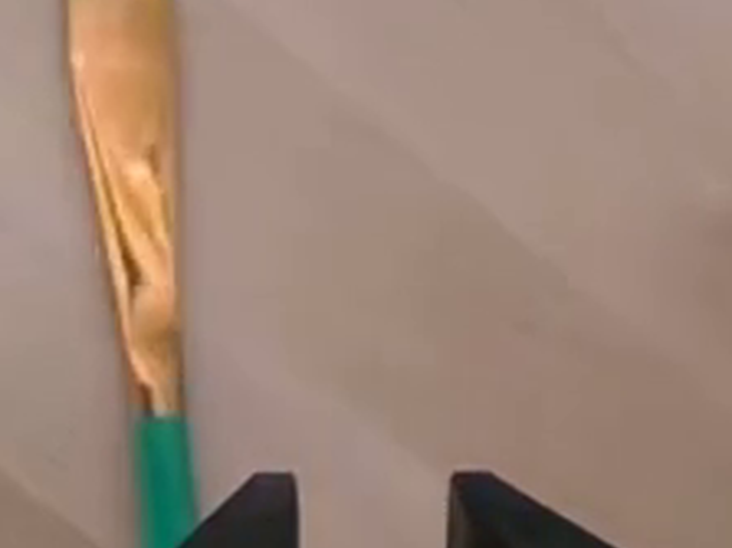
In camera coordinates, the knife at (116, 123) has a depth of 7.7 inches.
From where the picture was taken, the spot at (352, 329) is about 8.1 inches away.
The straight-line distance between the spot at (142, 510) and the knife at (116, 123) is 2.8 inches.
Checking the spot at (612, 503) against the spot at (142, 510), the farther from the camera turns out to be the spot at (612, 503).
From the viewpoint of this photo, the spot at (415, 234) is 8.4 inches away.
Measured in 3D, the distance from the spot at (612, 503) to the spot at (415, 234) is 2.6 inches.
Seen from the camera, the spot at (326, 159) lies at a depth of 8.2 inches.
